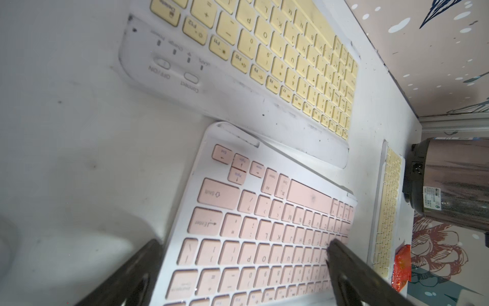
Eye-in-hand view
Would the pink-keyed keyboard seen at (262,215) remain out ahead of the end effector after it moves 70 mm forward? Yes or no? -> No
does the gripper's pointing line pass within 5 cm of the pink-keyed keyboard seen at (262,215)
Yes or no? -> Yes
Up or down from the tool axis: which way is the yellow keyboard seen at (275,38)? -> It's up in the gripper's frame.
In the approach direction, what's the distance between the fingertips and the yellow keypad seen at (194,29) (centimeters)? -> That'd be 5.8 cm.
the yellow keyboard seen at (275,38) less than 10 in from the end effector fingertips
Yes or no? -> Yes
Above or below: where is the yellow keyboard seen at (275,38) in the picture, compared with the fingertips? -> The yellow keyboard seen at (275,38) appears above the fingertips in the picture.
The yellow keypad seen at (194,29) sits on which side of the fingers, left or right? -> Left for the yellow keypad seen at (194,29).
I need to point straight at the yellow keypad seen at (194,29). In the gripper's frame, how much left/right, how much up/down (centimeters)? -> It's 2.9 cm to the left and 10.1 cm up in the gripper's frame.
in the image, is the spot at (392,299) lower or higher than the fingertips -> In the image, the spot at (392,299) appears lower than the fingertips.
